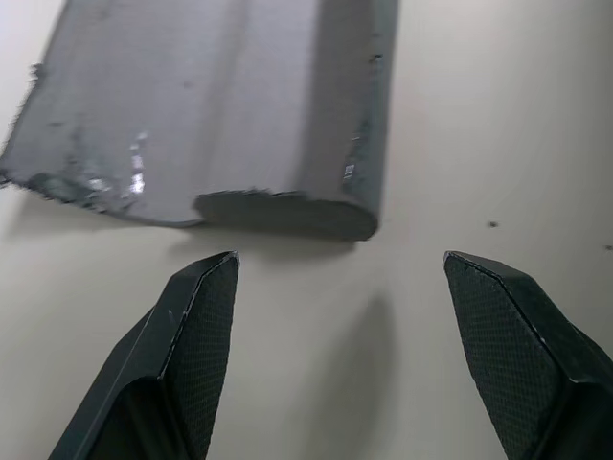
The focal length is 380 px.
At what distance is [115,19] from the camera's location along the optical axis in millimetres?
172

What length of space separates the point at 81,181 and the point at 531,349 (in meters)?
0.147

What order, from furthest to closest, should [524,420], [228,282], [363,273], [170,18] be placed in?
[170,18] > [363,273] > [228,282] > [524,420]

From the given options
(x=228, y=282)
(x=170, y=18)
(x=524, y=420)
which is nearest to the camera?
(x=524, y=420)

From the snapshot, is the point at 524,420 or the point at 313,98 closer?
the point at 524,420

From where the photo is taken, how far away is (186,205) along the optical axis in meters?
0.141

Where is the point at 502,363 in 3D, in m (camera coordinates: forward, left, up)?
(0.072, -0.038, -0.026)

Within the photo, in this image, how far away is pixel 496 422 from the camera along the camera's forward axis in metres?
0.075

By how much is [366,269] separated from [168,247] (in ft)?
0.232

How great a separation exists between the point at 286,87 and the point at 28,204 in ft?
0.368

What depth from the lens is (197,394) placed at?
6.8cm

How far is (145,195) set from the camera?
0.473ft

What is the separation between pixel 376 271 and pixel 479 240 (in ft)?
0.115

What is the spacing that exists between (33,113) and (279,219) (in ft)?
0.327

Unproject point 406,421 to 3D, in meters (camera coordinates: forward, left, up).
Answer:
(0.107, -0.029, -0.054)

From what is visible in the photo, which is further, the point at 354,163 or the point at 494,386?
the point at 354,163

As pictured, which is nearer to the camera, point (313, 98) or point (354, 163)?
point (354, 163)

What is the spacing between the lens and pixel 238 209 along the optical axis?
11.6cm

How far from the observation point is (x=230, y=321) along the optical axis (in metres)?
0.096

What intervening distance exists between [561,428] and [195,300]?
6.4 cm

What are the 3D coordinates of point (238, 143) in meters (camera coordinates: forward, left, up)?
(0.148, 0.026, 0.034)

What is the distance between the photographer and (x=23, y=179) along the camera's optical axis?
12.3cm

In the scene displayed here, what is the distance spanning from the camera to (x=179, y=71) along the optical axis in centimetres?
16.2
